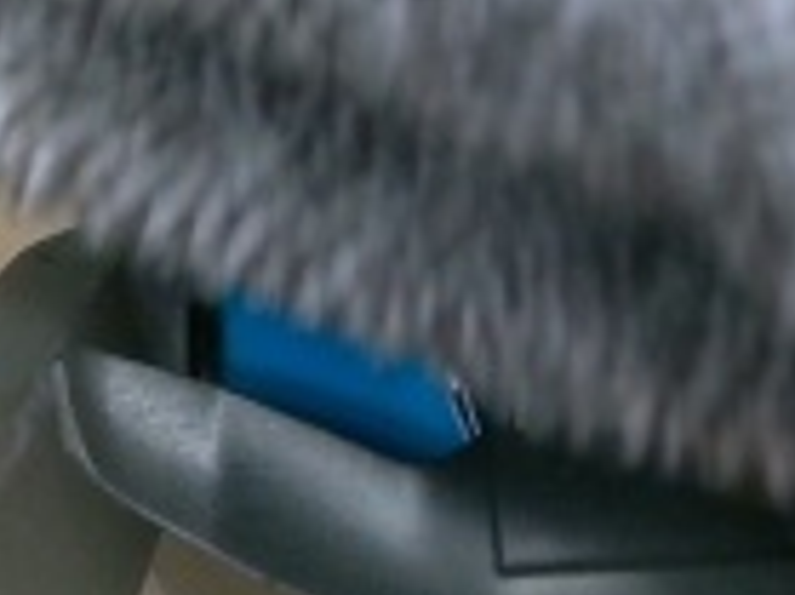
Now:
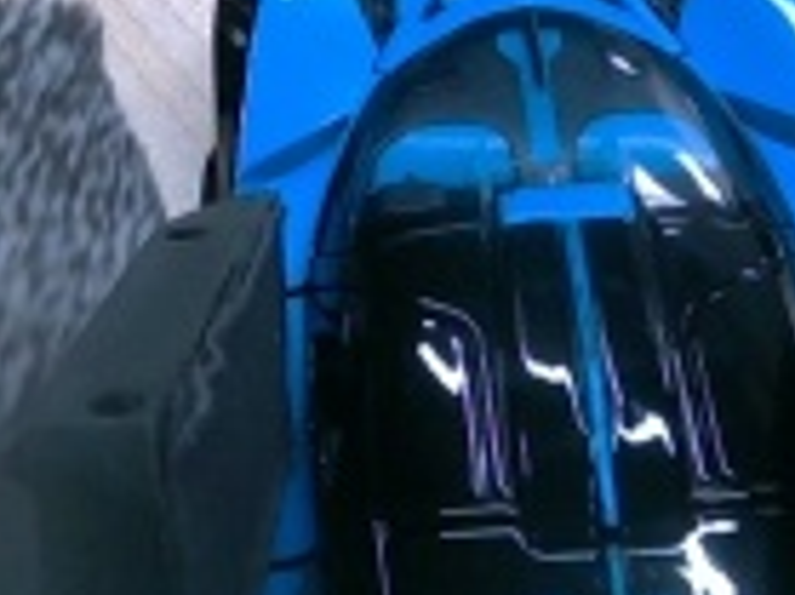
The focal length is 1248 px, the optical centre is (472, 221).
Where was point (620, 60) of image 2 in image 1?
out of view
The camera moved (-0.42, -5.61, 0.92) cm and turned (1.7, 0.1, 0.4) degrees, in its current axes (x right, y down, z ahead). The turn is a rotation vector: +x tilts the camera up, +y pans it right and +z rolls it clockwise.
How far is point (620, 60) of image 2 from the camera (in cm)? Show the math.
Same point in image 1: out of view, so can't triangulate
Depth by eye ≈ 10.9 cm
